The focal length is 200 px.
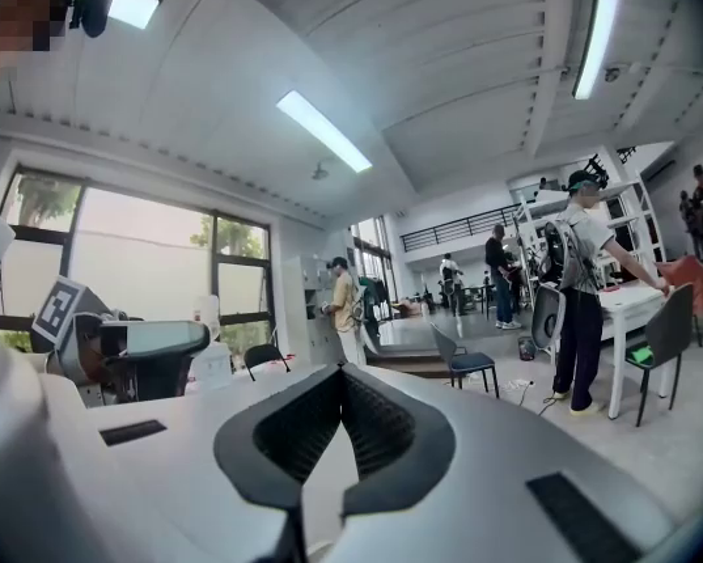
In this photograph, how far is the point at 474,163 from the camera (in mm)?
2762

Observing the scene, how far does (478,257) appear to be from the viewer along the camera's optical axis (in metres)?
4.87

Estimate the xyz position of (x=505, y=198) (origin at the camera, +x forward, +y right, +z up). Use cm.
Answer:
(400.8, 383.4, 197.7)

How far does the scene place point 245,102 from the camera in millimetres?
1289

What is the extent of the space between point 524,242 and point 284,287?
11.568ft

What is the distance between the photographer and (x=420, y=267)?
5.17 m

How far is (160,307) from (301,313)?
1.79 meters

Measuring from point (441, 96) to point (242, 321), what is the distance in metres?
3.76

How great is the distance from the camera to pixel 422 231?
489.2cm

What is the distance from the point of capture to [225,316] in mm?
2404

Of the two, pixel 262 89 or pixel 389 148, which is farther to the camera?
pixel 389 148

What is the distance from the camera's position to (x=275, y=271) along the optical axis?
3.06m

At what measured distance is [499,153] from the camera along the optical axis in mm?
2482

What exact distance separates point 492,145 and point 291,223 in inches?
140.72

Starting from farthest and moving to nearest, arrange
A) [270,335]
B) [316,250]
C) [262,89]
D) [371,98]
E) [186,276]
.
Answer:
1. [316,250]
2. [270,335]
3. [186,276]
4. [371,98]
5. [262,89]

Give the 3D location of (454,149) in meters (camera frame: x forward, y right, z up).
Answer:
(2.427, 1.557, 1.915)

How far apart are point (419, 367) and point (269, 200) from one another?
131.51 inches

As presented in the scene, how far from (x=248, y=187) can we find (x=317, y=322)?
7.341 feet

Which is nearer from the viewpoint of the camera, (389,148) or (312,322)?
(389,148)

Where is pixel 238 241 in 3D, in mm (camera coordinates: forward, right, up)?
(2733, -1713, 595)

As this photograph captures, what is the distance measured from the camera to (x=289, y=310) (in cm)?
283.0

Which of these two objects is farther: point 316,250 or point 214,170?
point 316,250

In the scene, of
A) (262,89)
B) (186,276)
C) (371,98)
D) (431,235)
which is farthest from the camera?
(431,235)
